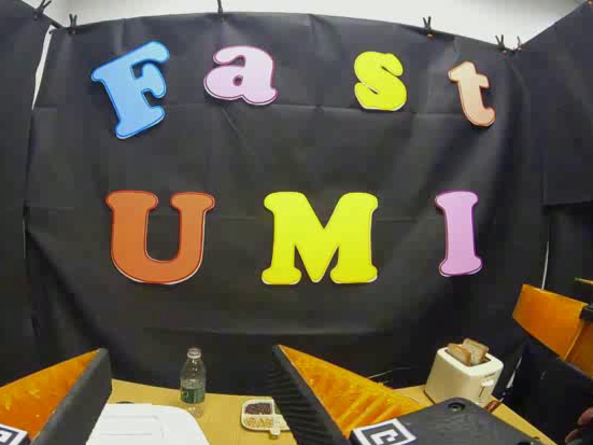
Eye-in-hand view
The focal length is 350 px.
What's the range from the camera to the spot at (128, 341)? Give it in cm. about 85.5 centimeters
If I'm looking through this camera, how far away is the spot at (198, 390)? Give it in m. about 0.664 meters
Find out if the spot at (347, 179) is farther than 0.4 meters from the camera yep
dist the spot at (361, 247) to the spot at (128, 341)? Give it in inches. about 29.0 inches
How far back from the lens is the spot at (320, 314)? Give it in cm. about 96.3 centimeters
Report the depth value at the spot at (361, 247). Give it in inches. about 38.9 inches
